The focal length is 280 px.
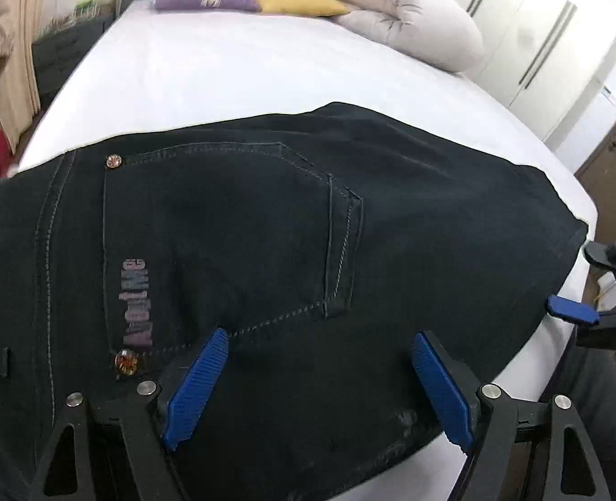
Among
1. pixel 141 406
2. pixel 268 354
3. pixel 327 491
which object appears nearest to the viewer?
pixel 141 406

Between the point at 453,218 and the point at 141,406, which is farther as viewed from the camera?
the point at 453,218

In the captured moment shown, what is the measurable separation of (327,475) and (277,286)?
89mm

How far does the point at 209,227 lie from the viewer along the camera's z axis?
0.139 meters

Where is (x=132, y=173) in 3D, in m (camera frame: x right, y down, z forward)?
(-0.109, -0.049, 0.146)

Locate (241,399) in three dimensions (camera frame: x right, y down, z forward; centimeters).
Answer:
(-2.8, 6.0, 10.1)

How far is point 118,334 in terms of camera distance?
99 millimetres

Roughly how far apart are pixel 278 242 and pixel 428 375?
0.095 metres

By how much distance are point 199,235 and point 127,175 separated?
0.070 metres

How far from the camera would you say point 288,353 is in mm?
118

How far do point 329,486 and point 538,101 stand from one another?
301.5cm

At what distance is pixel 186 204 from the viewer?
0.142 metres

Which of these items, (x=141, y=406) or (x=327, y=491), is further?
(x=327, y=491)

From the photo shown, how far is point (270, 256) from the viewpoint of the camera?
0.460 ft

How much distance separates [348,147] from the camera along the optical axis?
0.678 ft

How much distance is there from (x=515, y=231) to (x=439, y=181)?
8.9cm

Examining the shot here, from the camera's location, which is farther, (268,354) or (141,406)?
(268,354)

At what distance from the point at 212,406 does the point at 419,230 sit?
0.515ft

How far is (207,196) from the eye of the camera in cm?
14.7

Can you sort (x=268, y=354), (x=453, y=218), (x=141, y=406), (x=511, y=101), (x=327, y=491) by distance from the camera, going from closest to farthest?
(x=141, y=406)
(x=327, y=491)
(x=268, y=354)
(x=453, y=218)
(x=511, y=101)

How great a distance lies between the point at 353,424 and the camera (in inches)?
3.95

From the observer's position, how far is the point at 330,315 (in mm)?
135

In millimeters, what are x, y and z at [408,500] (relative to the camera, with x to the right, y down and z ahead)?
(43, 112, 82)
